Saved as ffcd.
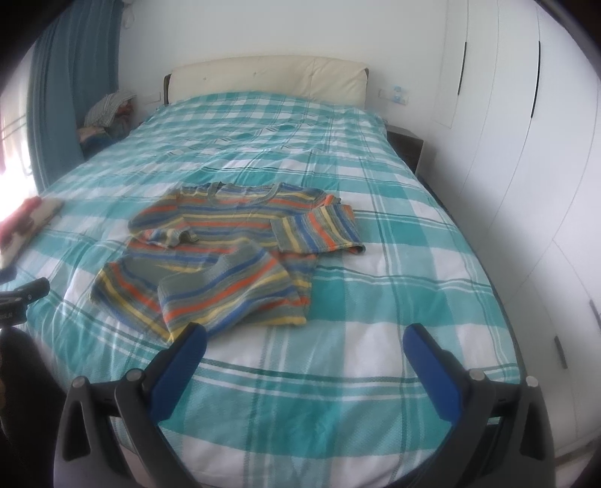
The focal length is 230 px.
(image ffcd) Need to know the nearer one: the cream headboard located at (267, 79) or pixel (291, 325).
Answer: pixel (291, 325)
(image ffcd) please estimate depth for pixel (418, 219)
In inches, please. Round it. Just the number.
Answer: 18
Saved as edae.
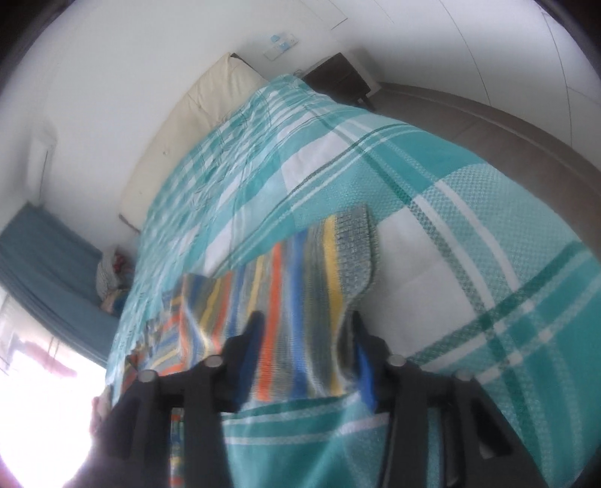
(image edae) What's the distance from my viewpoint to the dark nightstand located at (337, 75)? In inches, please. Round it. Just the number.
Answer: 41
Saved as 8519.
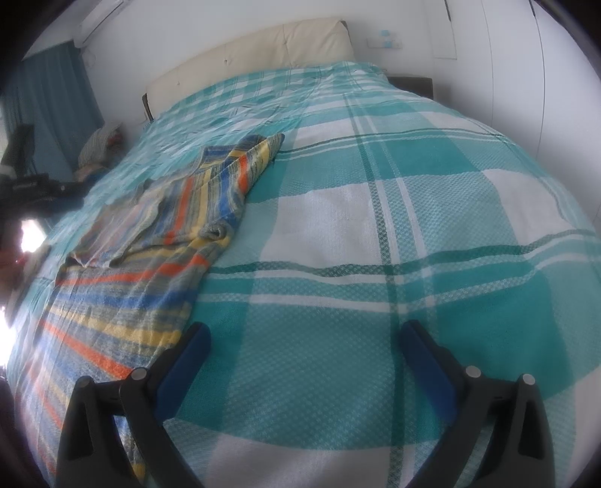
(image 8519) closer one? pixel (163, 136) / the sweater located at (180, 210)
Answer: sweater located at (180, 210)
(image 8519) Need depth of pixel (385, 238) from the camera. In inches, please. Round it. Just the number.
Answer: 5
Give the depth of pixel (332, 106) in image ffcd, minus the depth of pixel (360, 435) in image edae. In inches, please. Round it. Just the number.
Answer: 50
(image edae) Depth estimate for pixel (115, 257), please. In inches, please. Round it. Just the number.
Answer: 73
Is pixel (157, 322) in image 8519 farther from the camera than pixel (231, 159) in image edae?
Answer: No
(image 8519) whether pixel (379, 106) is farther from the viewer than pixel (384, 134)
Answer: Yes
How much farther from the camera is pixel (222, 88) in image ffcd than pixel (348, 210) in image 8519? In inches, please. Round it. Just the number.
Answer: 46
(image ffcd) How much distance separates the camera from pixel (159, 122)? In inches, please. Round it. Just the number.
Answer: 50
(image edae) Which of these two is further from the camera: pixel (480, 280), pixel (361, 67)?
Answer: pixel (361, 67)
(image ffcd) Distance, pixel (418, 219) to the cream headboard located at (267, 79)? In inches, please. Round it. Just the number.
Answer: 62
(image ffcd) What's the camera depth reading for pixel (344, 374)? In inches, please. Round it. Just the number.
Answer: 9
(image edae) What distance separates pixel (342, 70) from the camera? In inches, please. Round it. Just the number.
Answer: 40
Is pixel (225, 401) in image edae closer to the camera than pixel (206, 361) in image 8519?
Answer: Yes
